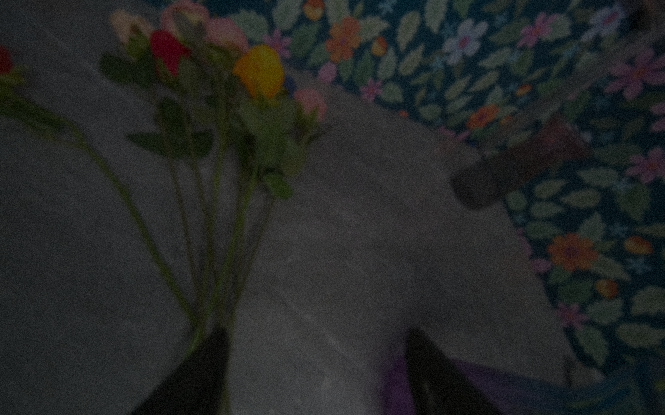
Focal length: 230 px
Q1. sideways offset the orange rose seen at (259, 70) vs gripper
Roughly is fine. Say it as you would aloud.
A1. Left three inches

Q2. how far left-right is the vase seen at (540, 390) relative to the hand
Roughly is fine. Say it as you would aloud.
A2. Right seven inches

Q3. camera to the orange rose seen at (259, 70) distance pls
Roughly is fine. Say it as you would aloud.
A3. Twelve inches

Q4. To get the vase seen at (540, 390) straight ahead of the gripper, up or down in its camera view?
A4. Down

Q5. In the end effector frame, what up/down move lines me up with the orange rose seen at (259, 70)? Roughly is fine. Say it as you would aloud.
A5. Up four inches

